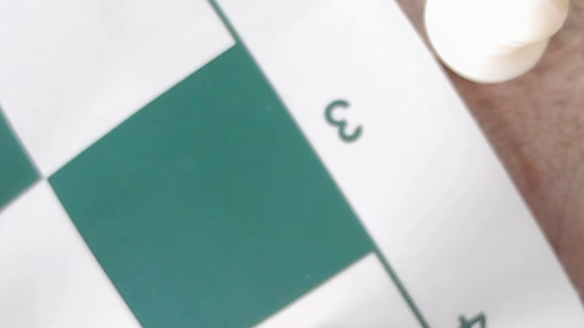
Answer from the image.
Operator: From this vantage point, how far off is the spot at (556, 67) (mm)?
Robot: Estimated at 112mm.
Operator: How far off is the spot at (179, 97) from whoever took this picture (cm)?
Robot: About 11cm.
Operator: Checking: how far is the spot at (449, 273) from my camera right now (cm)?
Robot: Roughly 11cm.
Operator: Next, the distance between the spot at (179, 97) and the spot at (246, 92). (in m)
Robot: Somewhere around 0.01m.
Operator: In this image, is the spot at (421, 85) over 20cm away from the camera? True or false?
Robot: False
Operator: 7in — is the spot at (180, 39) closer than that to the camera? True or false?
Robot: True
